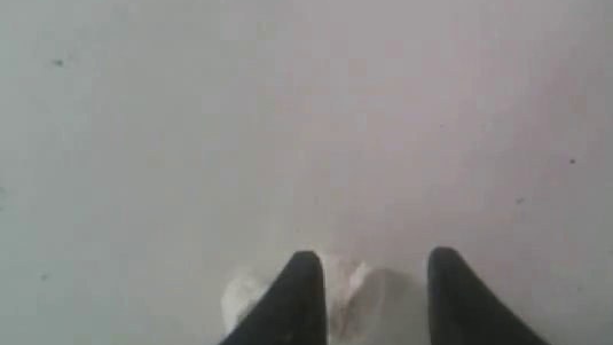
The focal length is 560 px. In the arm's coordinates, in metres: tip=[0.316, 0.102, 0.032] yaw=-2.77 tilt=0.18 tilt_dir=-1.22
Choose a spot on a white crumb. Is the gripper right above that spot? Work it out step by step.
White crumb: pixel (350, 297)
Going straight down, the gripper lands at: (369, 265)
Gap right in the image ≈ -0.004 m
Gap up in the image ≈ -0.008 m
Image right, in the arm's axes = (cos(yaw), sin(yaw)) = (cos(-2.77), sin(-2.77)) = (-0.932, -0.363)
Image up, in the arm's axes = (-sin(yaw), cos(yaw)) = (0.363, -0.932)
Move = gap right × image right + gap up × image up = -0.004 × (-0.932, -0.363) + (-0.008) × (0.363, -0.932) = (0.001, 0.009) m
New position = tip + move = (0.316, 0.102) + (0.001, 0.009) = (0.317, 0.111) m
Distance to move = √(0.001² + 0.009²) = 0.009 m
Lined up (within 0.02 m)? 0.009 < 0.02, so yes
